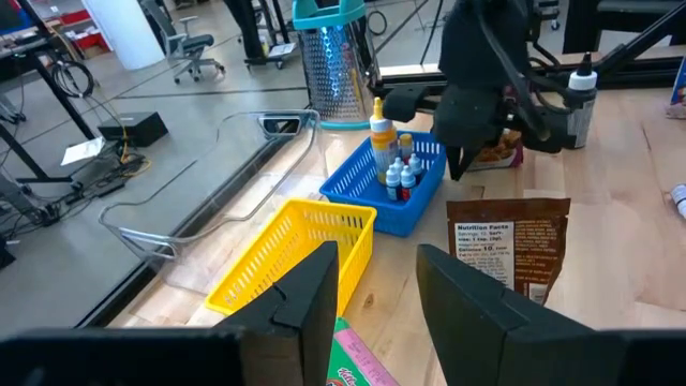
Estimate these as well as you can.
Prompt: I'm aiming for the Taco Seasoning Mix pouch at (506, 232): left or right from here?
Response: Confirmed: right.

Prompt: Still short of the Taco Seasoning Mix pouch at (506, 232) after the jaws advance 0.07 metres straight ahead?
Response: Yes.

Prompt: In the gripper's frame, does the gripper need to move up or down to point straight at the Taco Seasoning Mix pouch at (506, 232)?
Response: Go down.

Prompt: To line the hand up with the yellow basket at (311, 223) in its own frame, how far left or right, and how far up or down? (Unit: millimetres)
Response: You'd move 51 millimetres left and 112 millimetres down.

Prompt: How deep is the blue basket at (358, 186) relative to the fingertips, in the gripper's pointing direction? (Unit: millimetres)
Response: The blue basket at (358, 186): 348 millimetres.

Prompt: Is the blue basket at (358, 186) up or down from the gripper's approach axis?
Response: It's down in the gripper's frame.

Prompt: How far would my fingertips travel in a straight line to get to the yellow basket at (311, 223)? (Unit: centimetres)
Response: Looks like 29.8 centimetres.

